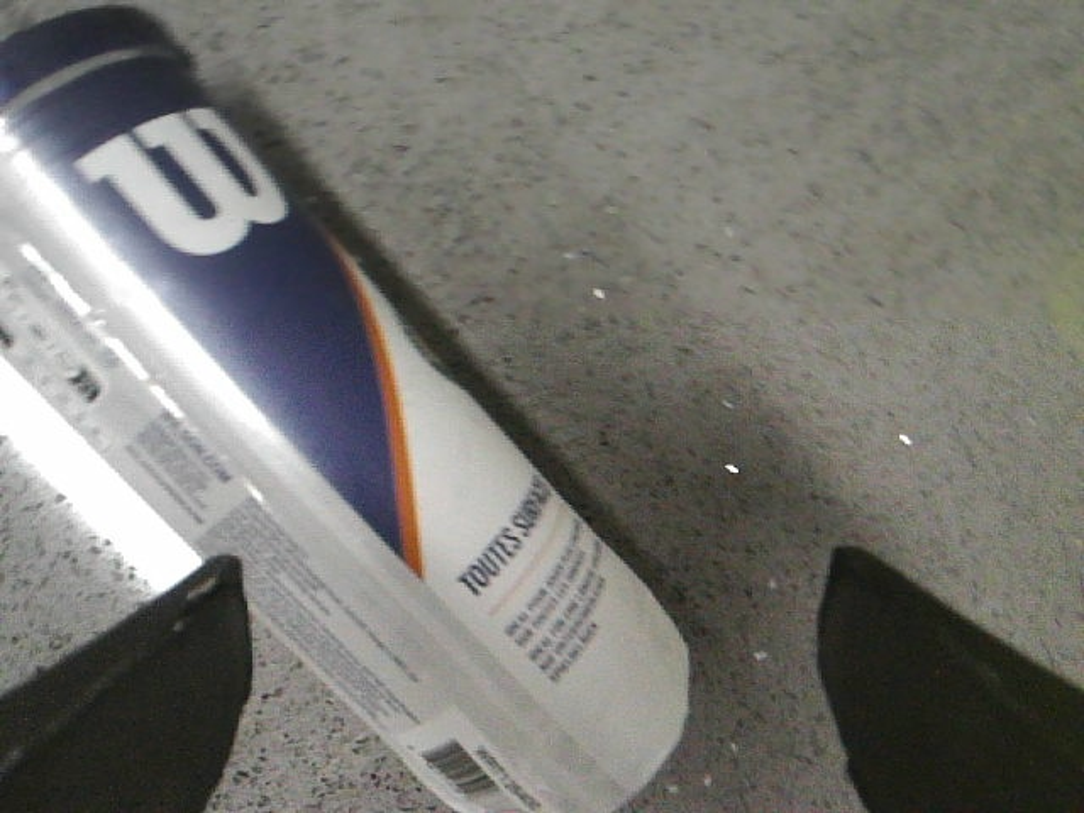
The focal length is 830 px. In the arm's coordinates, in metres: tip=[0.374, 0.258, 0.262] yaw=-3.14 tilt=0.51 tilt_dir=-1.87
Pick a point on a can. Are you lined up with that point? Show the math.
Can: at (212, 342)
Going straight down, the gripper lands at: (501, 572)
Offset right in the image ≈ -0.059 m
Offset up in the image ≈ 0.049 m
Image right, in the arm's axes = (cos(yaw), sin(yaw)) = (cos(-3.14), sin(-3.14)) = (-1.000, -0.002)
Image up, in the arm's axes = (-sin(yaw), cos(yaw)) = (0.002, -1.000)
Move = offset right × image right + offset up × image up = -0.059 × (-1.000, -0.002) + 0.049 × (0.002, -1.000) = (0.059, -0.049) m
New position = tip + move = (0.374, 0.258) + (0.059, -0.049) = (0.433, 0.209) m
Distance to move = √(0.059² + (-0.049)²) = 0.077 m
Lined up (within 0.02 m)? 0.077 ≥ 0.02, so no
